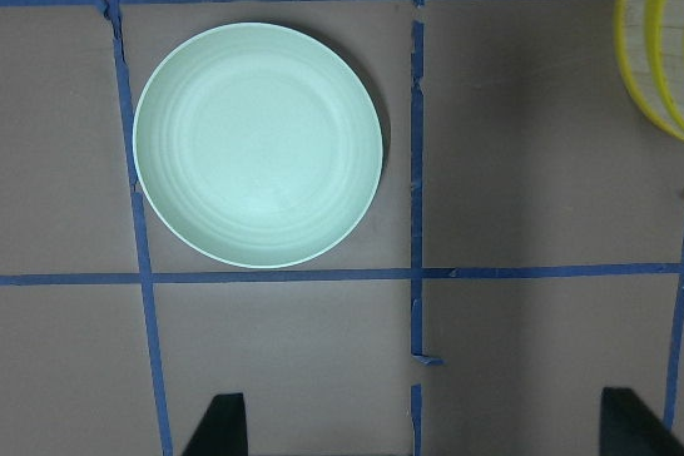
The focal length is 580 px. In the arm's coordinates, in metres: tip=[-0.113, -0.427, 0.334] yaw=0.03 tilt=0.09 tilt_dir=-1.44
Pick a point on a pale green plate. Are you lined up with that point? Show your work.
Pale green plate: pixel (259, 145)
Going straight down, the gripper lands at: (386, 182)
Gap right in the image ≈ -0.107 m
Gap up in the image ≈ 0.035 m
Image right, in the arm's axes = (cos(yaw), sin(yaw)) = (cos(0.03), sin(0.03)) = (1.000, 0.030)
Image up, in the arm's axes = (-sin(yaw), cos(yaw)) = (-0.030, 1.000)
Move = gap right × image right + gap up × image up = -0.107 × (1.000, 0.030) + 0.035 × (-0.030, 1.000) = (-0.108, 0.032) m
New position = tip + move = (-0.113, -0.427) + (-0.108, 0.032) = (-0.221, -0.395) m
Length of the move = √((-0.108)² + 0.032²) = 0.113 m
Lined up (within 0.02 m)? 0.113 ≥ 0.02, so no
